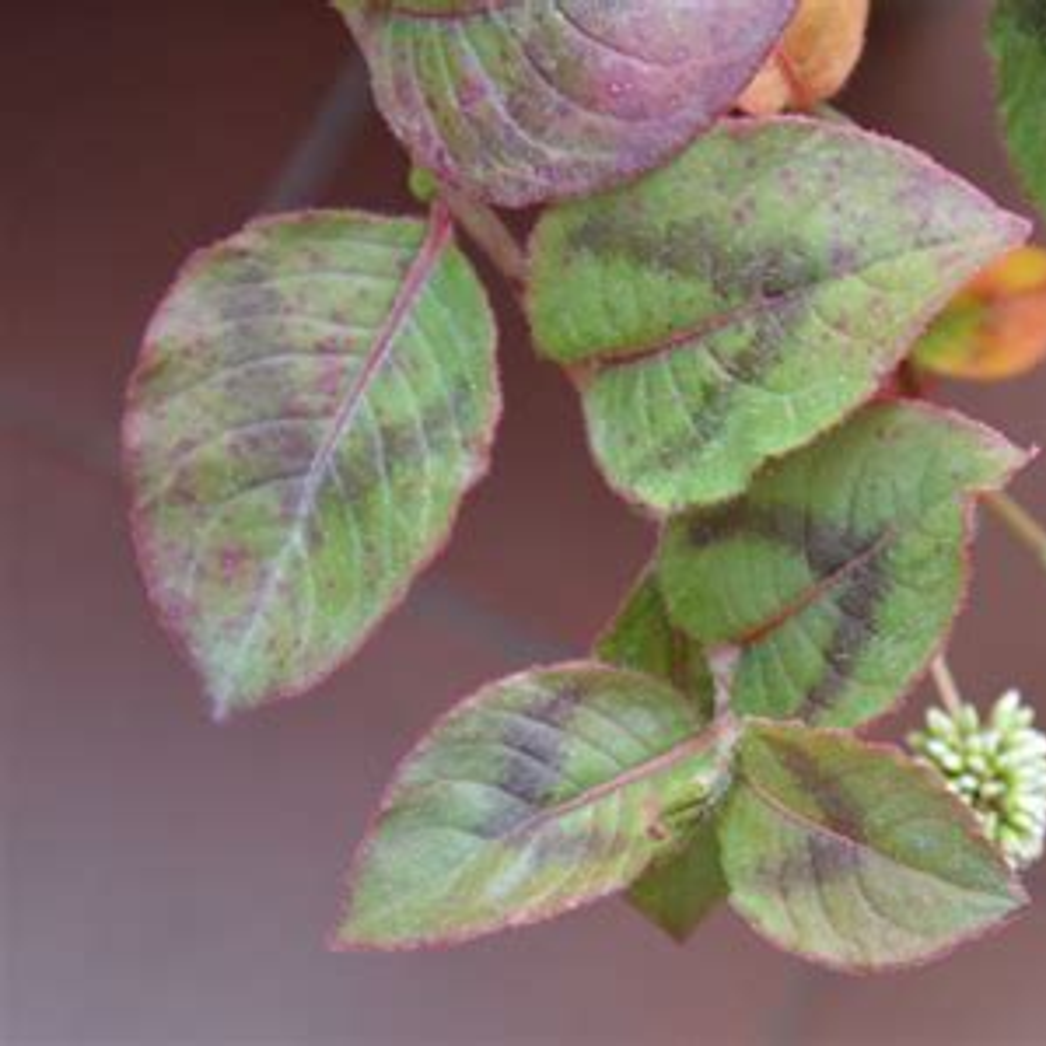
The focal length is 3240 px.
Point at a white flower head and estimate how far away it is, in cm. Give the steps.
Position in the image: (995, 771)
Edge pixels: (960, 708), (1040, 855)
Apparent span = √((1040 − 960)² + (855 − 708)²) = 167 px
Actual span ≈ 1.0 cm
Distance = focal length × actual span / apparent span = 3240 × 1.0 / 167 = 19.4 cm
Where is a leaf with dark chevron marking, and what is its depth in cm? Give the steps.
Position in the image: (306, 439)
Edge pixels: (215, 711), (383, 218)
Apparent span = √((383 − 215)² + (711 − 218)²) = 521 px
Actual span ≈ 2.8 cm
Distance = focal length × actual span / apparent span = 3240 × 2.8 / 521 = 17.4 cm
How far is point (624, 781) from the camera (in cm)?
18.1
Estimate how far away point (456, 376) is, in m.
0.177
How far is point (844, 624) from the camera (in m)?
0.178
